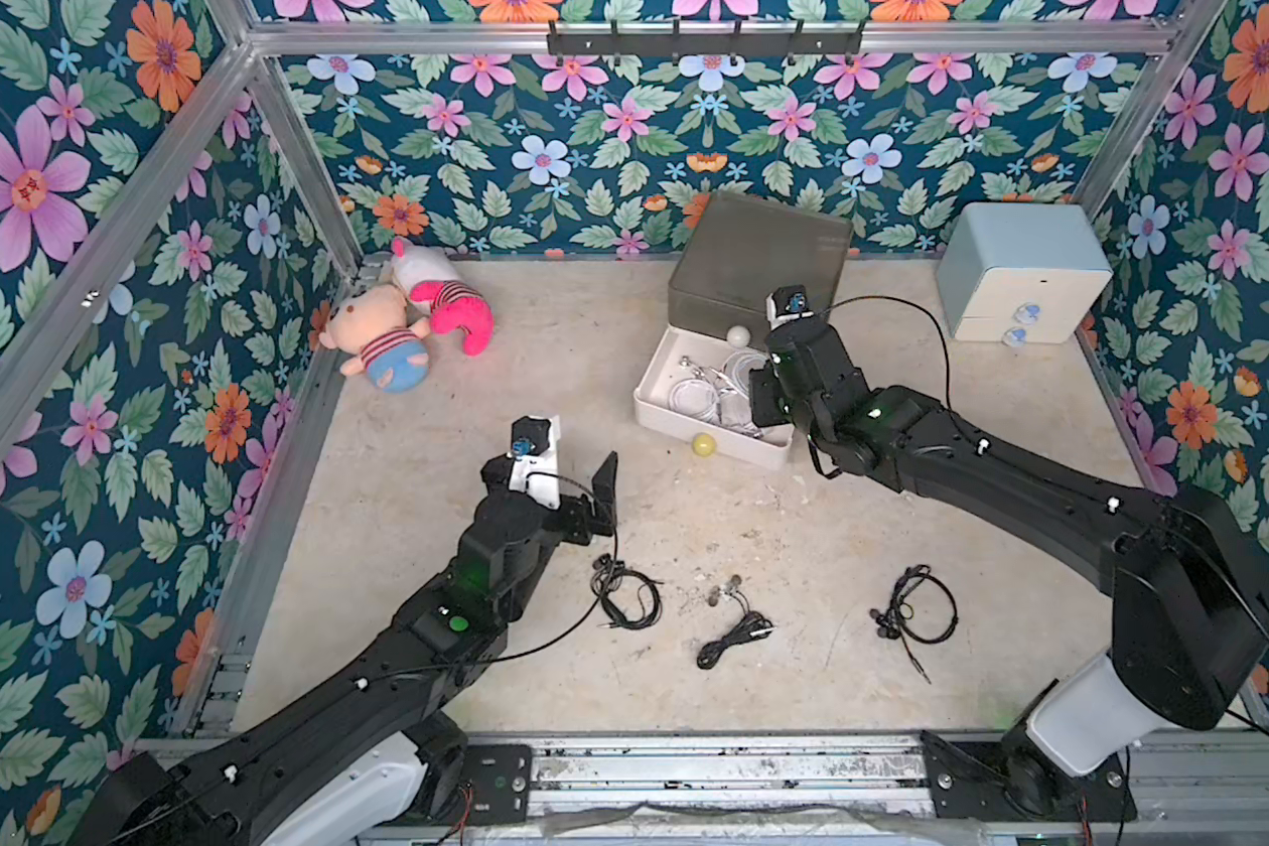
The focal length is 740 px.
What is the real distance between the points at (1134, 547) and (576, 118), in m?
0.856
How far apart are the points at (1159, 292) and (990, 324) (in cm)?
22.3
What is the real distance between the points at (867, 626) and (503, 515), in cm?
47.9
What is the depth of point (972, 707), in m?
0.801
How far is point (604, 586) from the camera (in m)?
0.884
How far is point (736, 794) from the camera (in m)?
0.752
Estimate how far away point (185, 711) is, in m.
0.849
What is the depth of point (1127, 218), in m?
1.085
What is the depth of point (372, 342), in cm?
102.9
